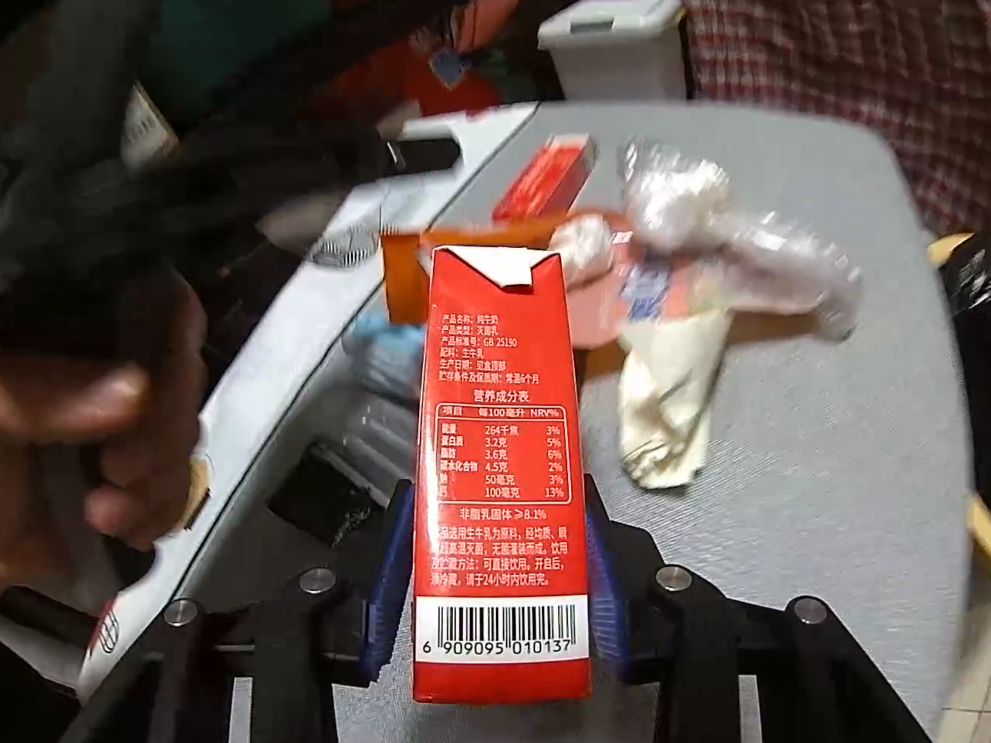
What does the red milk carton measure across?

3.6 centimetres.

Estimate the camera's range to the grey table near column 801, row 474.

16.3 centimetres.

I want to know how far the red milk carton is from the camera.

10.5 centimetres.

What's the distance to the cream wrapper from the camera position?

17.2 centimetres.

